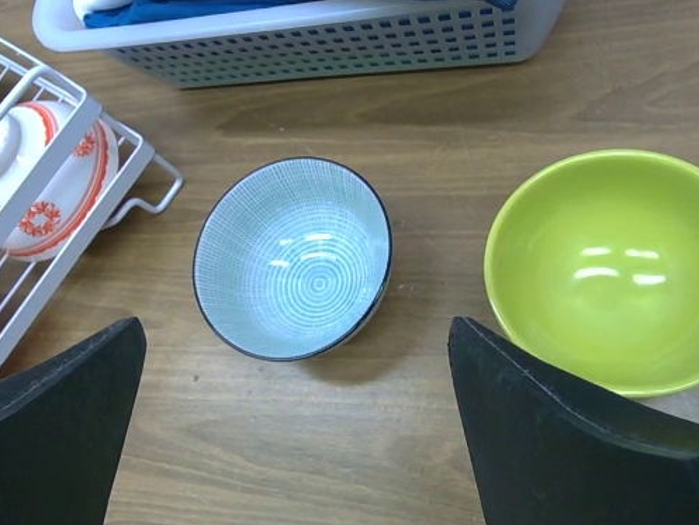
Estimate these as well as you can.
At what distance from the camera does the pale blue bowl near (293, 258) appear? -> 32.7 cm.
I'd like the distance from the camera to point (270, 493). -> 31.0 cm.
As seen in the photo, which lies farther from the camera: point (514, 118) or the lime bowl near (622, 270)? -> Point (514, 118).
So which is further, point (584, 201) or point (279, 214)? -> Point (279, 214).
camera distance: point (682, 356) less than point (276, 323)? -> Yes.
What's the camera depth reading for point (110, 34)? -> 31.6 cm.
Give the 3D distance separating point (276, 323) and the lime bowl near (622, 270). -> 18.1 cm.
